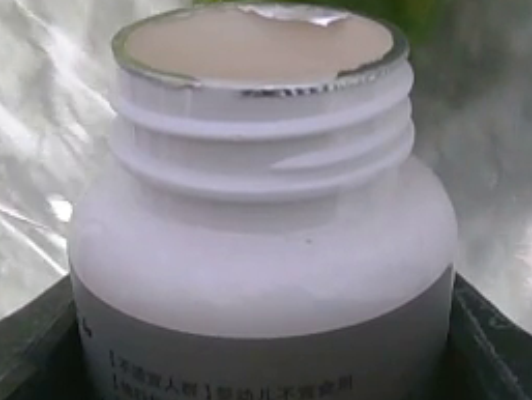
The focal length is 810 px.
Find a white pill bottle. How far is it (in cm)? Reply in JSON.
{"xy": [263, 239], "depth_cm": 8.7}
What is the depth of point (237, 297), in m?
0.09
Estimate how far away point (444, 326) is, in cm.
10.6
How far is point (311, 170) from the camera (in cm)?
8.6
